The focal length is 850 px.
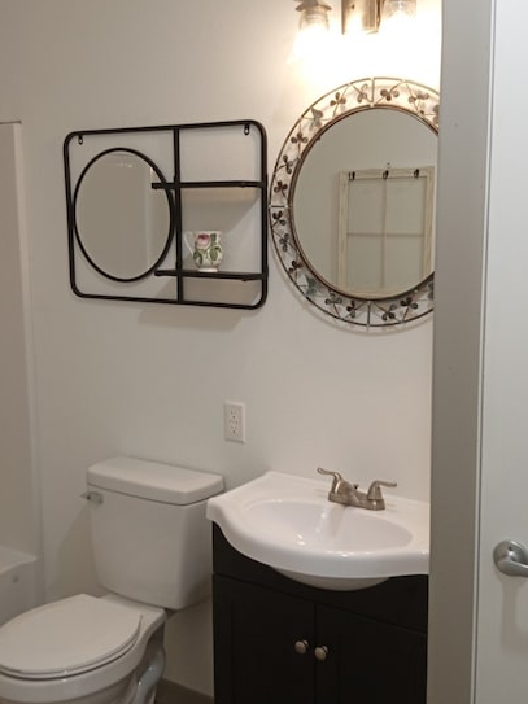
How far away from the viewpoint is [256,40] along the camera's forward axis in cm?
241

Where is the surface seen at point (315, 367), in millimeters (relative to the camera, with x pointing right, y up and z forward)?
(147, -44, 2436)

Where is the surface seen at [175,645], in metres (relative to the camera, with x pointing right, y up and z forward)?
(-0.30, -0.99, 2.88)

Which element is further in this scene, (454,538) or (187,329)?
(187,329)

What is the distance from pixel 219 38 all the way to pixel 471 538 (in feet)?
5.28

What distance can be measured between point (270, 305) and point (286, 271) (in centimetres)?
12

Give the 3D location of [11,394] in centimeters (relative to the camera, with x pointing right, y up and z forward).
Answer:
(-93, -16, 313)

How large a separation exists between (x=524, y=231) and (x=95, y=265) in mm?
1655

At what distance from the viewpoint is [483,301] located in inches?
62.1

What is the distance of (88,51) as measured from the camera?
2.76 m

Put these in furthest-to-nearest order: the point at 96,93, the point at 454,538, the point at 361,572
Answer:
the point at 96,93 → the point at 361,572 → the point at 454,538

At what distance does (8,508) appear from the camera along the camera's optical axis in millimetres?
3213

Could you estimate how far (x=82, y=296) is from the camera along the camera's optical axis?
2.90 m

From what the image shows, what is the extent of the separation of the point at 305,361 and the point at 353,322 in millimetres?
201

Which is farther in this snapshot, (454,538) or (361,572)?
(361,572)

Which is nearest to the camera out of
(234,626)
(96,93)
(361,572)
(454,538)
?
(454,538)

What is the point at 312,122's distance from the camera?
232cm

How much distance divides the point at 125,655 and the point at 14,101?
6.14 ft

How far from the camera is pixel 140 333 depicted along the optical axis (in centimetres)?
280

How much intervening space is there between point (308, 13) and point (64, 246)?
1.20 metres

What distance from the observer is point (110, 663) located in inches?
91.6

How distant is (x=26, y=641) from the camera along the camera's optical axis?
238cm

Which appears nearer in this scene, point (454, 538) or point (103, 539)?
point (454, 538)
